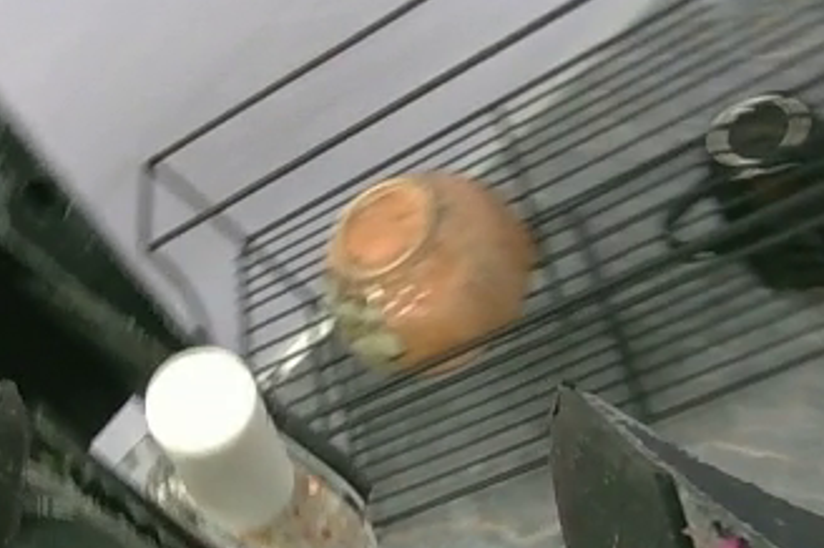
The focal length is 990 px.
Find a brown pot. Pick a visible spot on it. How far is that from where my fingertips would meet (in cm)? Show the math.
Where the fingertips would meet: at (289, 414), depth ≈ 14.9 cm
Brown pot: at (433, 260), depth ≈ 54.2 cm
Ahead = object depth - fingertip depth = 54.2 - 14.9 = 39.3 cm
Right of the fingertips ≈ 7.4 cm
Down from the fingertips ≈ -3.0 cm
Straight-line distance = √(ahead² + right² + down²) = √(39.3² + 7.4² + (-3.0)²) = 40.1 cm
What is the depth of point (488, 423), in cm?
70.2
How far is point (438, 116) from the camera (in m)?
0.867
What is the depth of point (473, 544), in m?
0.663
